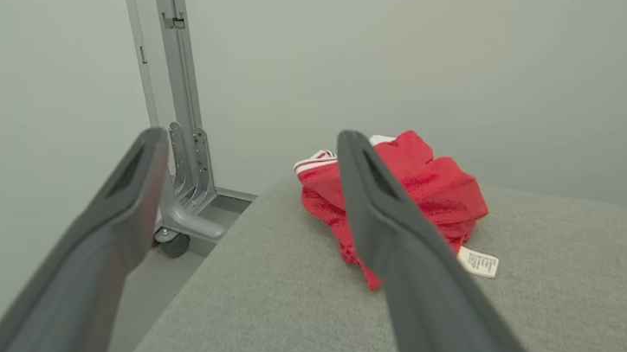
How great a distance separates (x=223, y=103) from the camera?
88.3cm

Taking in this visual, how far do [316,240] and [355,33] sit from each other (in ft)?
1.451

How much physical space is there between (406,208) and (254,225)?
1.250ft

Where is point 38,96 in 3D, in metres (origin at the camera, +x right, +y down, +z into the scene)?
(-0.393, -0.111, 0.540)

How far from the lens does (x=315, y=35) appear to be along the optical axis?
0.751 m

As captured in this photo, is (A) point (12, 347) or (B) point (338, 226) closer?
(A) point (12, 347)

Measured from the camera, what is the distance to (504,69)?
69.7cm

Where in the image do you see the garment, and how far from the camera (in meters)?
(425, 188), 0.373 meters

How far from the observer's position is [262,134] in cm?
89.1

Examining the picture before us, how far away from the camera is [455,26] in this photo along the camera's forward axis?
68.2 centimetres

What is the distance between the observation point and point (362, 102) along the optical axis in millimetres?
791

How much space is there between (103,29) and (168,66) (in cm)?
21.9

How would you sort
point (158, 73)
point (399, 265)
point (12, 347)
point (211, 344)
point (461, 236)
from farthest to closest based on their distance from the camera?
point (158, 73), point (461, 236), point (211, 344), point (399, 265), point (12, 347)

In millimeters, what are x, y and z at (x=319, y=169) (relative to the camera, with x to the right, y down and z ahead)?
(4, -8, 440)

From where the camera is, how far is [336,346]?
32.2 cm

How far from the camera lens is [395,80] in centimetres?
75.4

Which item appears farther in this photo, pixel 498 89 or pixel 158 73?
pixel 158 73

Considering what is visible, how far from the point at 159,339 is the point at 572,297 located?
312 mm
